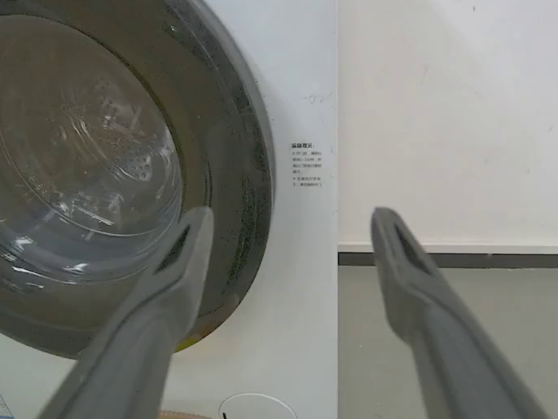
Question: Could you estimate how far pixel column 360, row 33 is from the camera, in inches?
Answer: 31.2 inches.

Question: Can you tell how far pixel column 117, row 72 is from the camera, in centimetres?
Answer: 40.2 centimetres.

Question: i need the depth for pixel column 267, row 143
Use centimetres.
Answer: 35.3 centimetres.

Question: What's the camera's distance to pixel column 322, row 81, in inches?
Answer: 14.0 inches.

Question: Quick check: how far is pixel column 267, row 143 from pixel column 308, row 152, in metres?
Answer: 0.051 metres.

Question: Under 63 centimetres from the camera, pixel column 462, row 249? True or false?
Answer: False.

